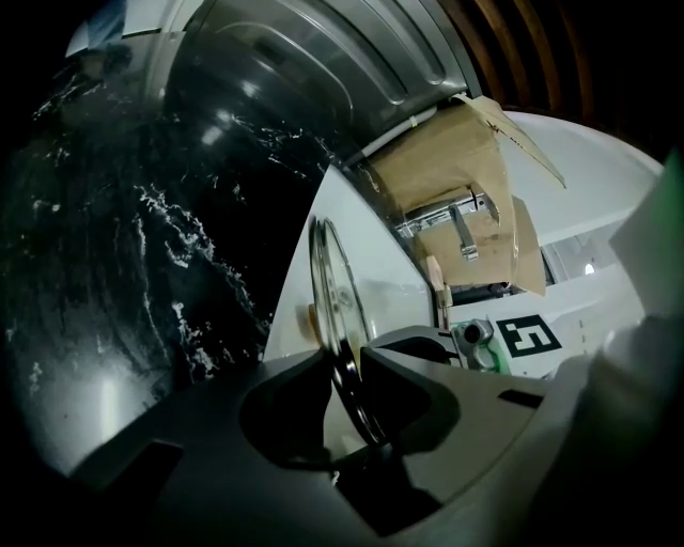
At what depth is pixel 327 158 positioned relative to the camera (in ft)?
0.51

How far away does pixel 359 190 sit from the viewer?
21.9cm

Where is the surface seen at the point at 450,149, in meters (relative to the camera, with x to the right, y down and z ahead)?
(0.213, -0.244, 0.236)

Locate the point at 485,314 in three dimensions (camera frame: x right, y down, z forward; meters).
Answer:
(1.300, 0.386, 1.158)

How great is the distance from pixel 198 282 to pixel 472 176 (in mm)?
411

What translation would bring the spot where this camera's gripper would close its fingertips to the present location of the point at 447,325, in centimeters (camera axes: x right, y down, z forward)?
(33.8, 12.3, 35.5)

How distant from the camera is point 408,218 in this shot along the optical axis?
0.32 meters

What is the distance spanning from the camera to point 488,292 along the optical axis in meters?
1.29

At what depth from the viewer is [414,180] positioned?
302 mm

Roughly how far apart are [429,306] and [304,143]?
0.47 m

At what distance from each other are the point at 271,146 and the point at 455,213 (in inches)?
11.96

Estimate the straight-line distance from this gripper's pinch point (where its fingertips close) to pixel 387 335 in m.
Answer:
0.07

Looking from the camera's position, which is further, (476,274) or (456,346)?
(476,274)

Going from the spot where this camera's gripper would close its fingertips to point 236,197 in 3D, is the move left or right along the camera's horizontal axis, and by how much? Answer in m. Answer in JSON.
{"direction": "left", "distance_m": 0.065}

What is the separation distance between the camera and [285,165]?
106 mm

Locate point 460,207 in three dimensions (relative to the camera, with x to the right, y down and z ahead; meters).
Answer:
(0.224, -0.123, 0.256)

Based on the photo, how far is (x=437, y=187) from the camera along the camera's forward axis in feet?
0.94

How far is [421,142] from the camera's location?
28.1 cm

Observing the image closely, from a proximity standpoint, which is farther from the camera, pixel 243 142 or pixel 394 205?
pixel 394 205

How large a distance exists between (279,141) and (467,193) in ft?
1.05

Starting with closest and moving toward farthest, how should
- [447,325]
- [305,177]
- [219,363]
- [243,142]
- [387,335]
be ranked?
[219,363] < [243,142] < [305,177] < [387,335] < [447,325]

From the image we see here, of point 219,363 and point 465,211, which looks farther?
point 465,211

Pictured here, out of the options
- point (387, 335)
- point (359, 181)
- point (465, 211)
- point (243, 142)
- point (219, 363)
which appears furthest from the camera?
point (465, 211)

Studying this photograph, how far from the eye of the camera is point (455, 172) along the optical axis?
24.8 cm

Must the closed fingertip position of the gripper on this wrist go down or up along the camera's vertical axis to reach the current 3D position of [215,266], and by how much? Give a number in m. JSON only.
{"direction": "up", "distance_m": 0.056}

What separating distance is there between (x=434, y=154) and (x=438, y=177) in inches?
2.06

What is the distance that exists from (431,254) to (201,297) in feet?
1.75
